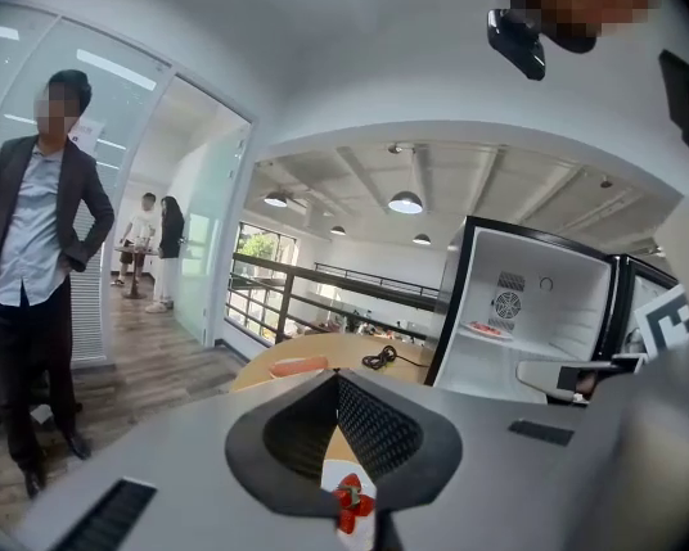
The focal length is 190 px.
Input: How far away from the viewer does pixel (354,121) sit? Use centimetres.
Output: Approximately 123.9 cm.
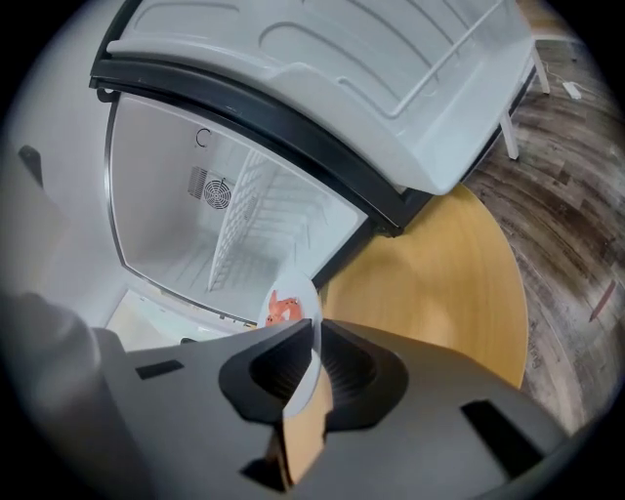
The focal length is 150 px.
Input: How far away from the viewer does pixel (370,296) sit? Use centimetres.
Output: Approximately 19.4 cm.
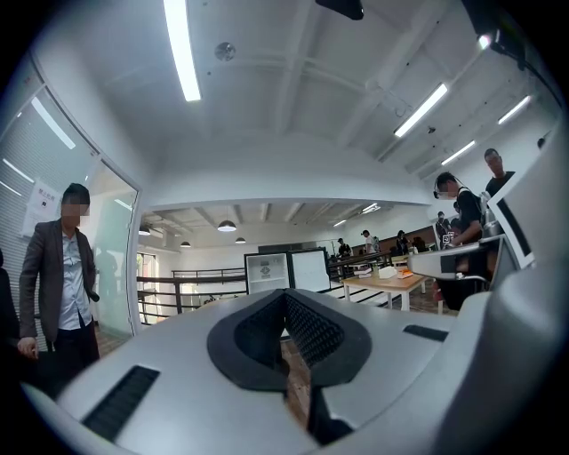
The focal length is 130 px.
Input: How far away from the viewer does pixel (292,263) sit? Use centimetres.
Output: Approximately 116.6 cm.
